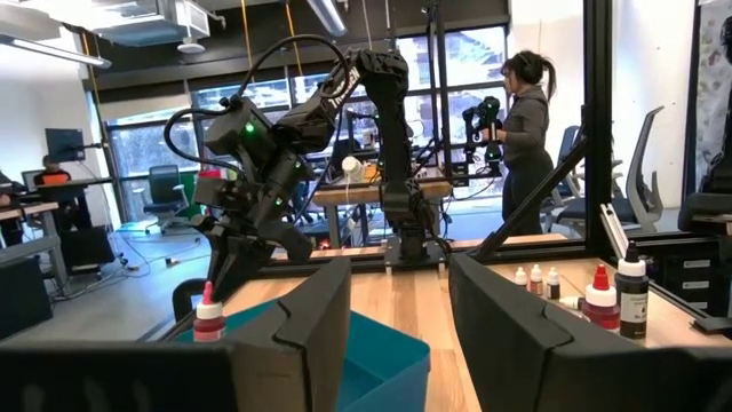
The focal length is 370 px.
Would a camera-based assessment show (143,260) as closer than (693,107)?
No

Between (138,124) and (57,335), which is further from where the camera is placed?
(138,124)

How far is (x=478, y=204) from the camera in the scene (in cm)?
381.9

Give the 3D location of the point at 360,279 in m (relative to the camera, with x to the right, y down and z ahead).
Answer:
(-0.015, 0.141, 0.742)

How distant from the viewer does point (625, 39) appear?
320.6cm

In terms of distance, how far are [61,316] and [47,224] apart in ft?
2.96

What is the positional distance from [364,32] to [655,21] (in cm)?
273.7

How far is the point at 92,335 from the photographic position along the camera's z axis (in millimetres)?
2473

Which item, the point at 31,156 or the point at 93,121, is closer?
the point at 31,156

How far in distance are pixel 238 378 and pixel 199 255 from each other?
4.38 meters

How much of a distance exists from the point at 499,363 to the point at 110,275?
4589 mm

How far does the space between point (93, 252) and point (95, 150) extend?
4.926 feet

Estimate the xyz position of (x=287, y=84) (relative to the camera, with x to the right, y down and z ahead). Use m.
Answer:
(-0.983, -1.528, 4.513)

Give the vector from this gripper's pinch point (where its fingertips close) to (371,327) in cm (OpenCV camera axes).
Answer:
(-0.7, 11.7, 31.7)

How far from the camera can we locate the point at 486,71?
4.20 metres

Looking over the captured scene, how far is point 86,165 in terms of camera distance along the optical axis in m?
4.14

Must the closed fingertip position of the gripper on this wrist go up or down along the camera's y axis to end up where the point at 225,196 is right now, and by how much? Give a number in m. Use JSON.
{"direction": "up", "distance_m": 0.034}

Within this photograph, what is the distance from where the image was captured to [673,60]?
277.7cm

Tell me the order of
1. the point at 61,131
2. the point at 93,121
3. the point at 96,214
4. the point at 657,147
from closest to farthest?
the point at 657,147, the point at 61,131, the point at 96,214, the point at 93,121

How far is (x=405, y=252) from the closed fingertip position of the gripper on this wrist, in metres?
0.67

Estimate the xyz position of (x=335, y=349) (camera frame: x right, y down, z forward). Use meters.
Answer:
(-0.007, 0.031, 0.082)

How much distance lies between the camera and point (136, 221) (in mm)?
4817

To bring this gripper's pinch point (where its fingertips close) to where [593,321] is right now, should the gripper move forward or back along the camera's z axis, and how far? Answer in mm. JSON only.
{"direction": "forward", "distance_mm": 272}

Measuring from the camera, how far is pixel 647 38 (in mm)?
2983

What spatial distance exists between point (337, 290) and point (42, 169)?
4.77 metres

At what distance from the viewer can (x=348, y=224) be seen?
242.6cm

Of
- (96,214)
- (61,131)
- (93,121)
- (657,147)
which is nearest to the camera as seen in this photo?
(657,147)
